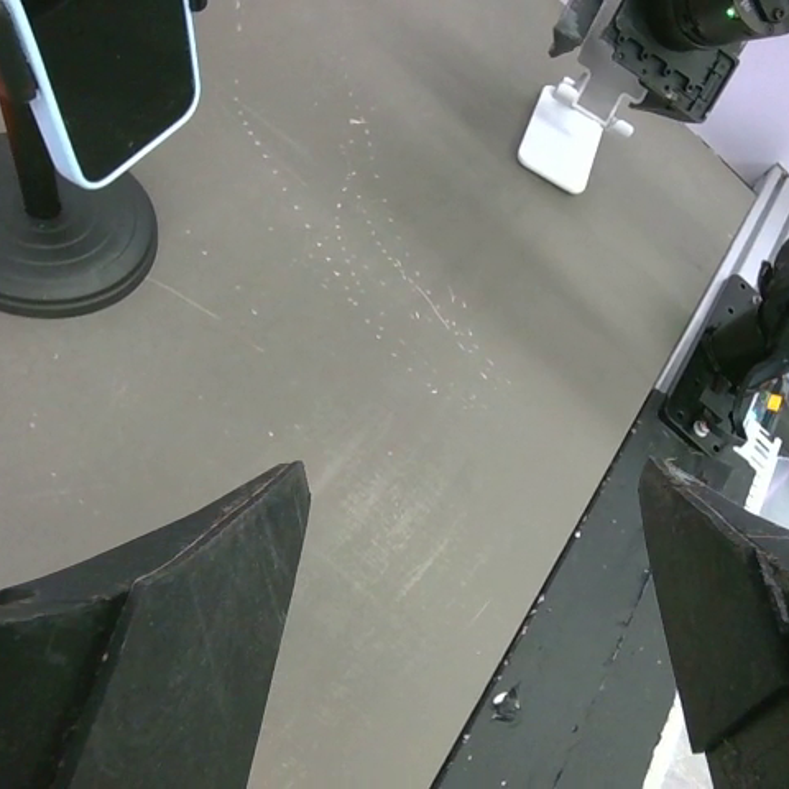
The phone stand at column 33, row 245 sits 0.311 m from the gripper's fingertips.
